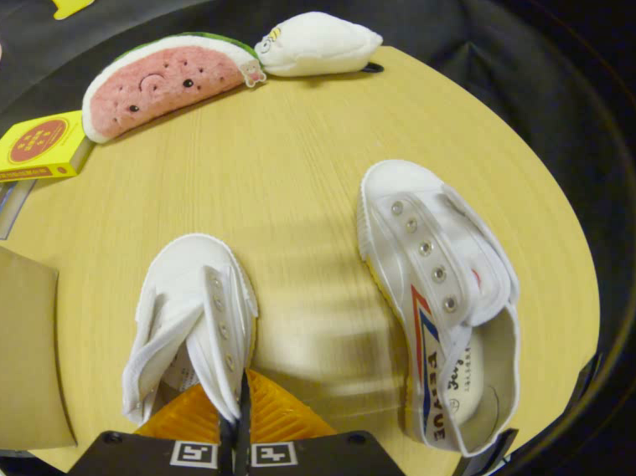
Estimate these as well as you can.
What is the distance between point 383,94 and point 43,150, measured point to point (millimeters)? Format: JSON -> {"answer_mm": 576}
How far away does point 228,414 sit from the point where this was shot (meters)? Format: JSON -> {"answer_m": 0.084}
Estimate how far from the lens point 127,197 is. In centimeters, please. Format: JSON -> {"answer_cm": 26.0}
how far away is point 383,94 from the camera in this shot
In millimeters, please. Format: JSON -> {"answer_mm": 347}
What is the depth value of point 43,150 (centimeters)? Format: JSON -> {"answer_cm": 25.2}
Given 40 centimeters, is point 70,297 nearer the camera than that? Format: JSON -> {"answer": true}
